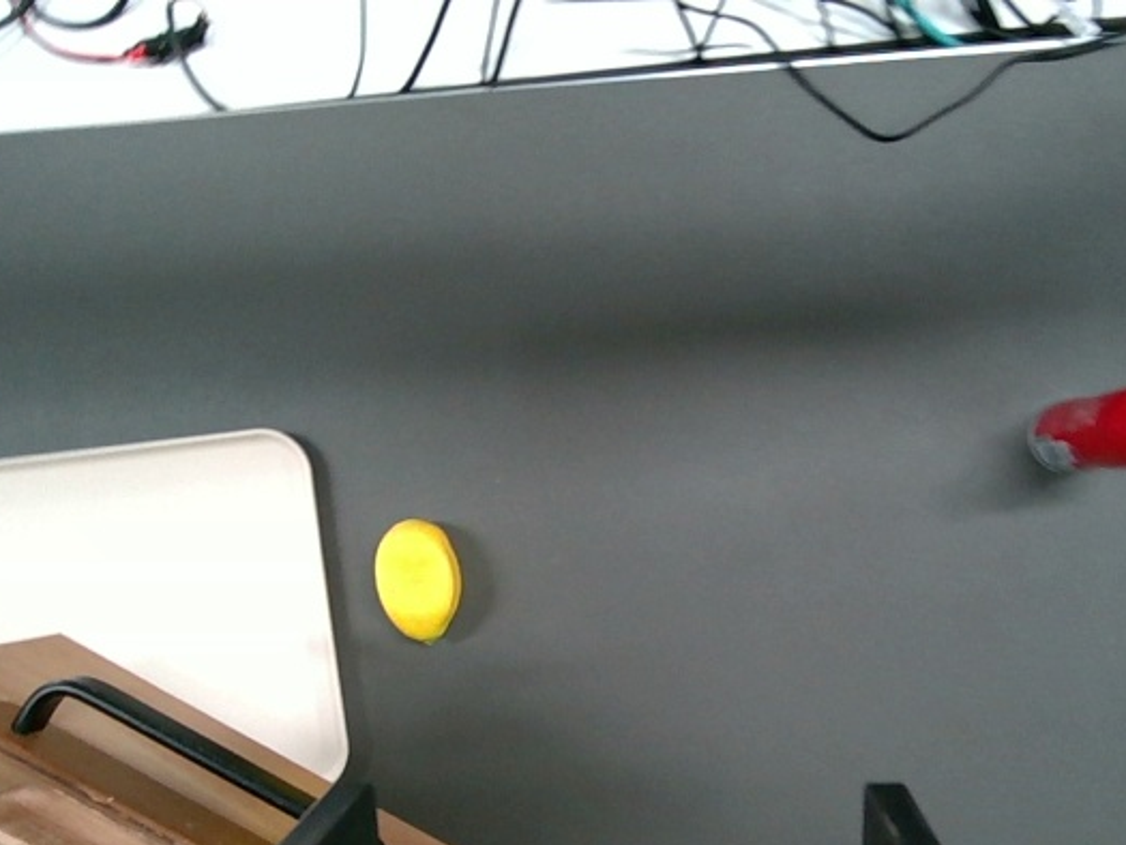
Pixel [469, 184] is 0.0 inches above the table.
